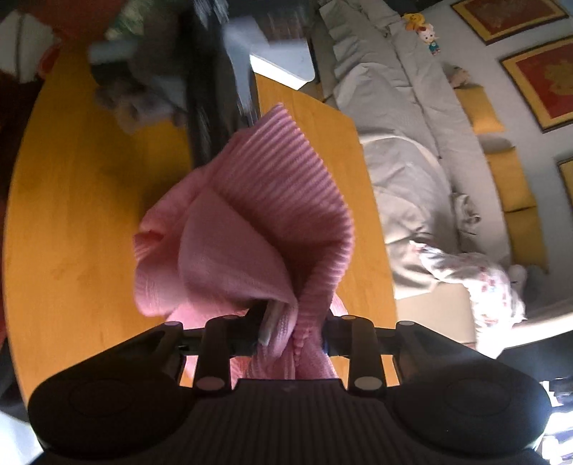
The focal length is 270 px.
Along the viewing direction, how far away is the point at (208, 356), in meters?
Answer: 0.070 m
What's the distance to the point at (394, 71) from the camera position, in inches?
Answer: 51.4 in
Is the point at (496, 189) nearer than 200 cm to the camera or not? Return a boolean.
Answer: true
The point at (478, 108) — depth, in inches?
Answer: 51.0 in
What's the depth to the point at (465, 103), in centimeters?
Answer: 135.5 cm
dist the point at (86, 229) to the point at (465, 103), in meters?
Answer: 2.050 m
